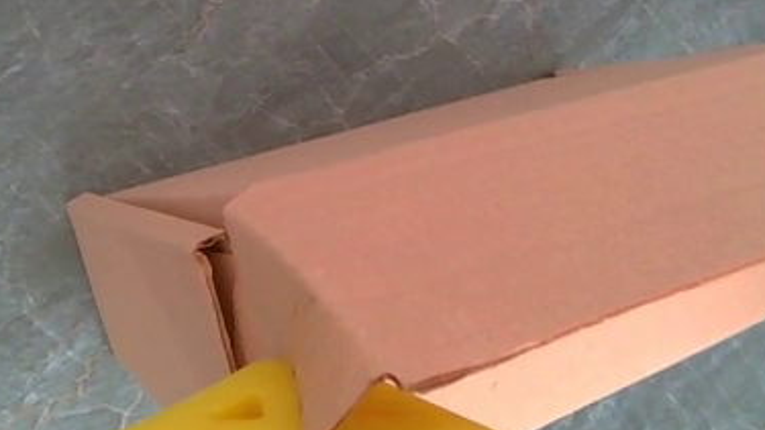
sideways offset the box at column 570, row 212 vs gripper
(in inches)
right: 1.5 inches
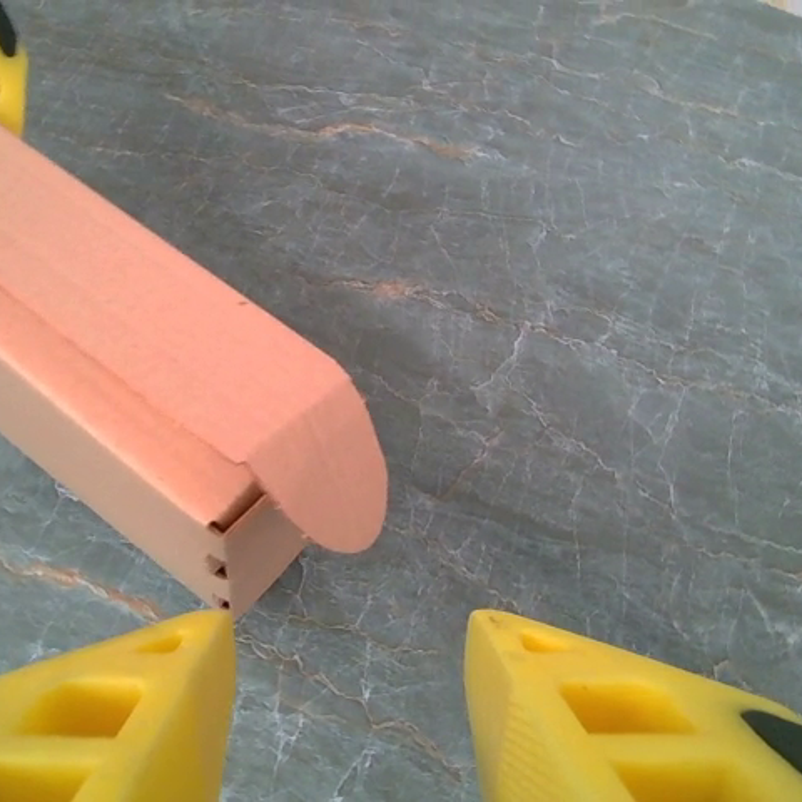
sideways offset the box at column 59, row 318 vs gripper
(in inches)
left: 2.2 inches
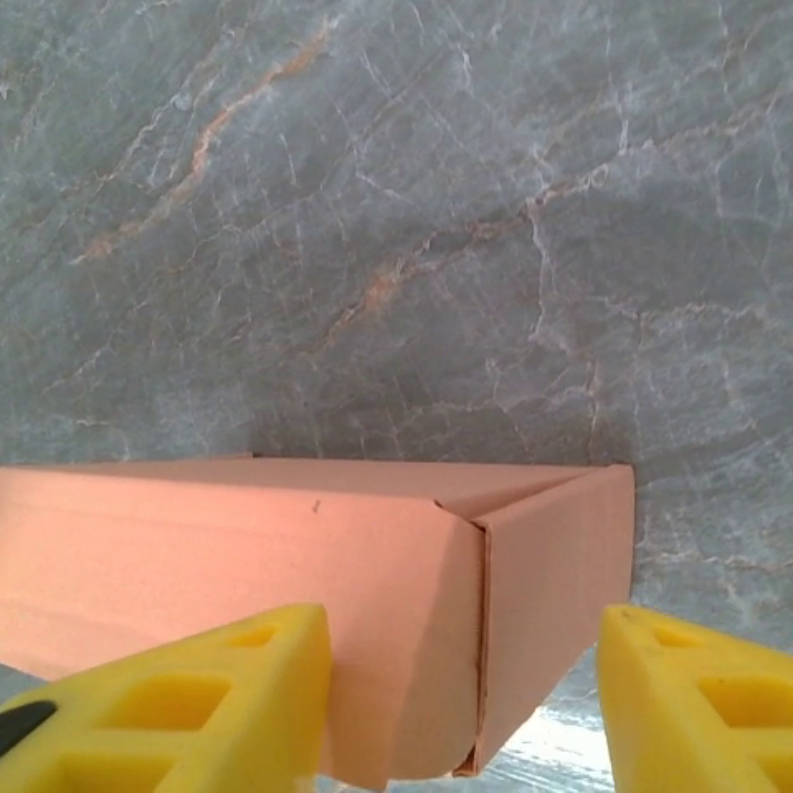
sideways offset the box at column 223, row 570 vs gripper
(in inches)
left: 1.7 inches
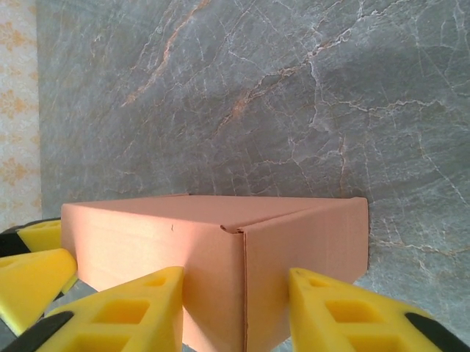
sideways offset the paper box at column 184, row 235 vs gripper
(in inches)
left: 0.7 inches
